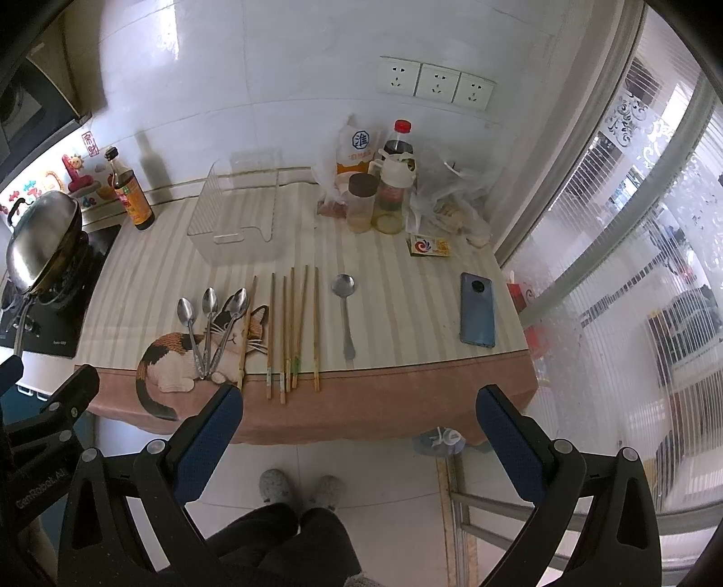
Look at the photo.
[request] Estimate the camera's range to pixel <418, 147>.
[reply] approximately 0.508 meters
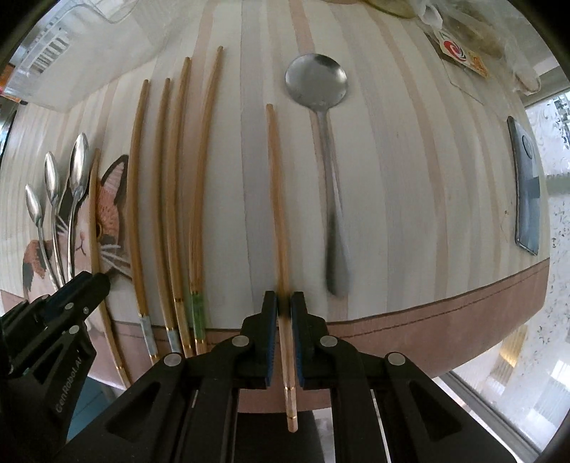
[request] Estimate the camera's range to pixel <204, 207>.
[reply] approximately 0.133 meters
